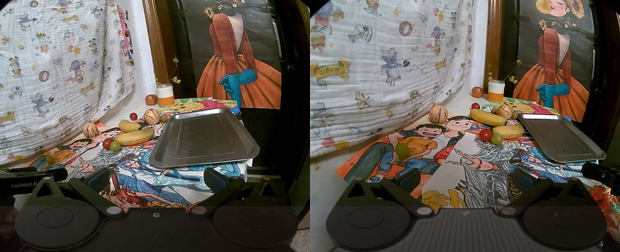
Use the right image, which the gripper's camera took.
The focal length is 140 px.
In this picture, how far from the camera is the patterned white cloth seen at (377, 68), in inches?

approx. 7.7 inches

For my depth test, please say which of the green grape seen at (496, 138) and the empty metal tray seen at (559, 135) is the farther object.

the empty metal tray

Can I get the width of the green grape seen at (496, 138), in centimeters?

approx. 2.5 centimeters

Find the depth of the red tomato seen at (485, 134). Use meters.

approx. 0.305 meters

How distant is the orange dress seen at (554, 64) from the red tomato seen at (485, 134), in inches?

approx. 34.2 inches

